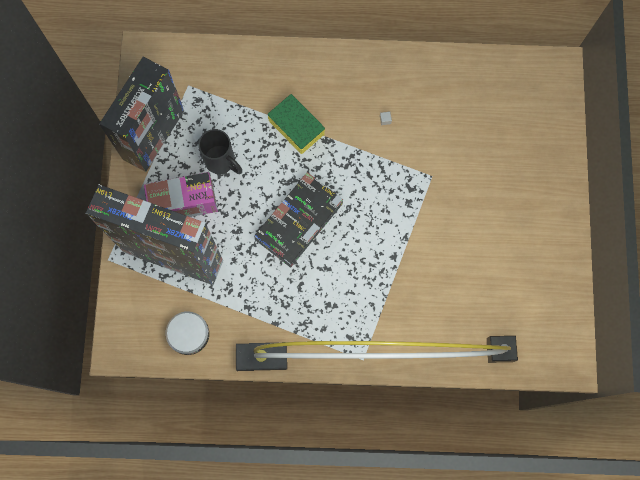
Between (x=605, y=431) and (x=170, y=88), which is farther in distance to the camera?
(x=605, y=431)

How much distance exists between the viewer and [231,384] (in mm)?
2338

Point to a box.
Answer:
(156, 234)

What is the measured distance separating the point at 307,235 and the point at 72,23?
4.305 feet

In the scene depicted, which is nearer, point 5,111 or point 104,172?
point 5,111

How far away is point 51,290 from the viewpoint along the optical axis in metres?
2.046

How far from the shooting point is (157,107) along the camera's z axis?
1.667 metres

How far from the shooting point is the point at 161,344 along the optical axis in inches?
67.31

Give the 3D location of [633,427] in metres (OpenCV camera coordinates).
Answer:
(0.865, 0.518, 2.323)

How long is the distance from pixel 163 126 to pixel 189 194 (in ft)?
0.540

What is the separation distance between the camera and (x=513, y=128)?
1.829 m

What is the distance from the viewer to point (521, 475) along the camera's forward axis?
7.513 feet

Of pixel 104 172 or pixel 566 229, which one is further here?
pixel 104 172

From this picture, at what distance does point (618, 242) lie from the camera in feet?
5.280

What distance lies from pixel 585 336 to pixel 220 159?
829 mm

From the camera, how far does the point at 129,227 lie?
1.444m

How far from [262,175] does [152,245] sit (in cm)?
35.8

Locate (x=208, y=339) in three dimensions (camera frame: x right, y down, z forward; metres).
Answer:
(-0.226, 0.202, 1.706)
